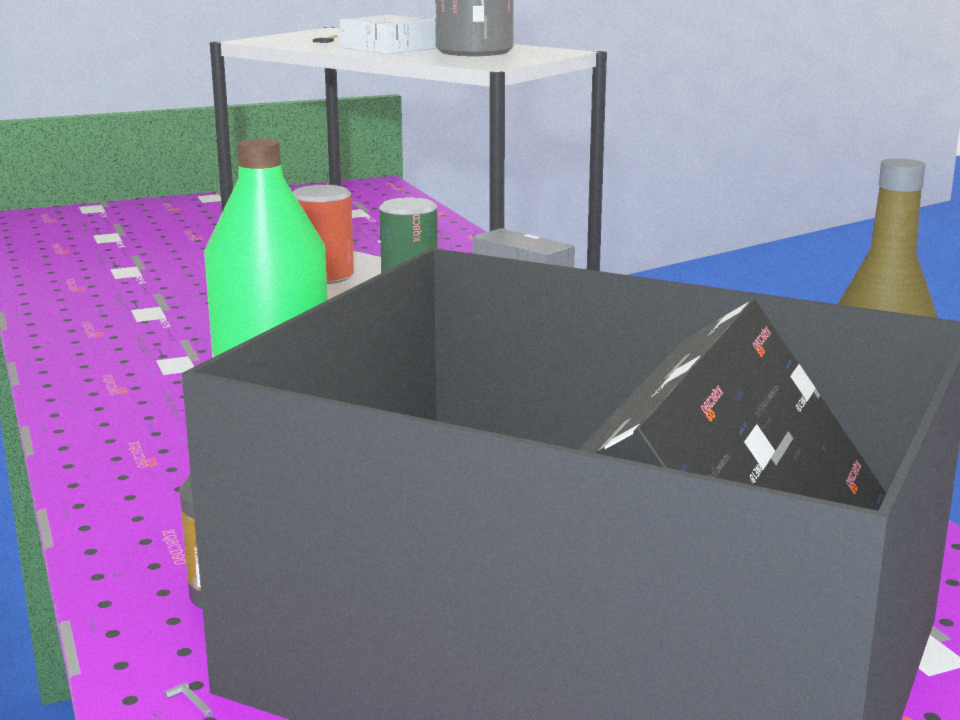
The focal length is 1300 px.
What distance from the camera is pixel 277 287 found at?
0.924 m

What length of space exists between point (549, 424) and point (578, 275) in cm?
12.4

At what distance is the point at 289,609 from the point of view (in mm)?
775

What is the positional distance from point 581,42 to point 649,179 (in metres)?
0.615

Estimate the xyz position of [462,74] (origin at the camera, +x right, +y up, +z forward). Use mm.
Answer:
(-18, 289, 1315)

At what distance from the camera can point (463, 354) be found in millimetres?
1016

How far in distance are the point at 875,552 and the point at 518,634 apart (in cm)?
20.3

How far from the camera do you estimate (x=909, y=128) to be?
554.3 centimetres

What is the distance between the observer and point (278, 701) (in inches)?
31.68

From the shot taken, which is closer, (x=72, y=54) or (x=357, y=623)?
(x=357, y=623)

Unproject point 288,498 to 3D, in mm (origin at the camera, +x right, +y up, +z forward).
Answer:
(-110, -80, 747)

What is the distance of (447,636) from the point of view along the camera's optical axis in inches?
28.55

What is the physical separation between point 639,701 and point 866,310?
0.327 metres

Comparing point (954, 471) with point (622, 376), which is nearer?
point (954, 471)

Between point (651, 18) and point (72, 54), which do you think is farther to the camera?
point (651, 18)

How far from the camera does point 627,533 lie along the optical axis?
0.650m

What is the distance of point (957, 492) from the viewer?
3110mm
